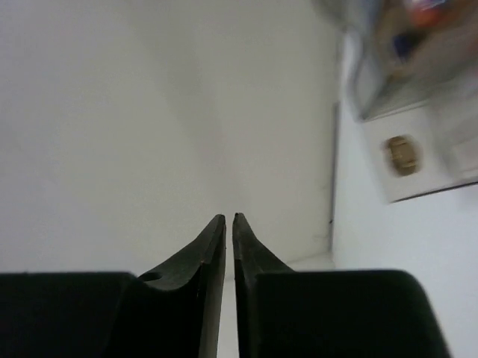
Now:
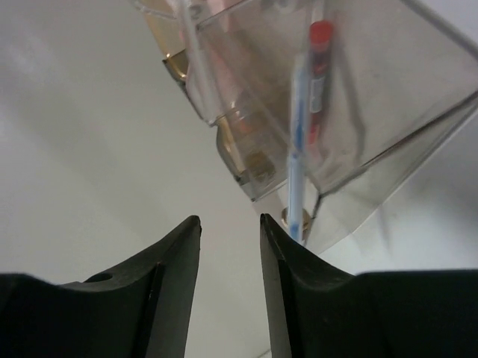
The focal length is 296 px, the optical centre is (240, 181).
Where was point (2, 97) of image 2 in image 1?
out of view
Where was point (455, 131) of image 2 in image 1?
out of view
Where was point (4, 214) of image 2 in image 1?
[49, 64]
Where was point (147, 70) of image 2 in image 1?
out of view
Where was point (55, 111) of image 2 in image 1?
out of view
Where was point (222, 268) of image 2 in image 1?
[248, 182]
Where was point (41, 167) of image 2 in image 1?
[98, 19]
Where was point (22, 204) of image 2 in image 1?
[70, 58]
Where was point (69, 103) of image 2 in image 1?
out of view
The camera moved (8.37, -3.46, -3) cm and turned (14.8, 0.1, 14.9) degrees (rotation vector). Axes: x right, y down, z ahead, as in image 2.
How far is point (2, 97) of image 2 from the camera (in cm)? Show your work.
Same point in image 1: out of view, so can't triangulate
Depth by eye ~ 39.2 cm
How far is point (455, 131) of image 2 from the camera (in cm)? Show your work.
Same point in image 1: out of view, so can't triangulate
Depth by eye ~ 10.4 cm
